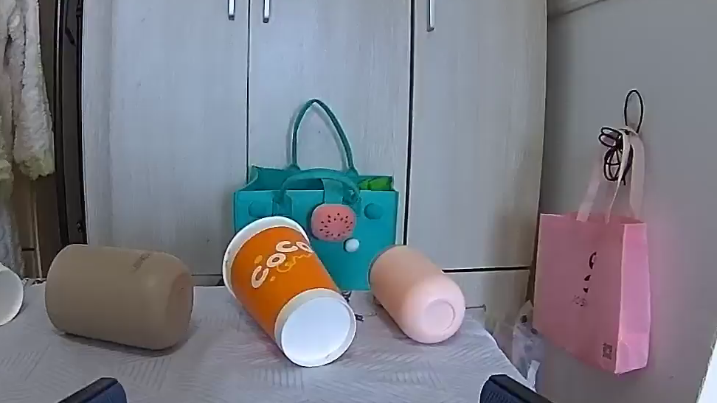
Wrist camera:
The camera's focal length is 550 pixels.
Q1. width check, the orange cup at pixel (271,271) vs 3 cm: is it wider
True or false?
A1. true

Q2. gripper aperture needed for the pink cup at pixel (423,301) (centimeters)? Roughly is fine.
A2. ~6 cm

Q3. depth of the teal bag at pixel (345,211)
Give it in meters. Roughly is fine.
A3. ~0.97 m

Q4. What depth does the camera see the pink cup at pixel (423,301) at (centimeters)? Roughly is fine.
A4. ~43 cm

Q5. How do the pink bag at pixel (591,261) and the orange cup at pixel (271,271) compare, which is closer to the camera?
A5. the orange cup

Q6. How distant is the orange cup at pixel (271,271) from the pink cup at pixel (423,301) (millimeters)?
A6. ~124 mm

